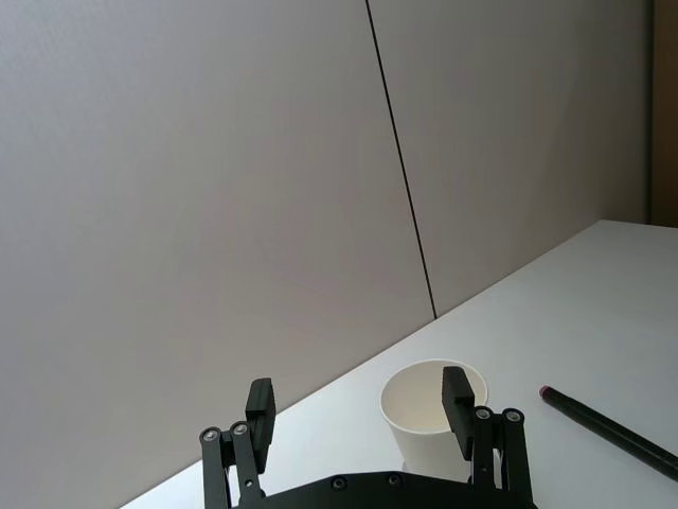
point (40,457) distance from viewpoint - 402 millimetres
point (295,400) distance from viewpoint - 528 millimetres
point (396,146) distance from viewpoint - 541 millimetres
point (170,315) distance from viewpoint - 440 millimetres
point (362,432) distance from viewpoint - 458 millimetres
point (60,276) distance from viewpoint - 386 millimetres
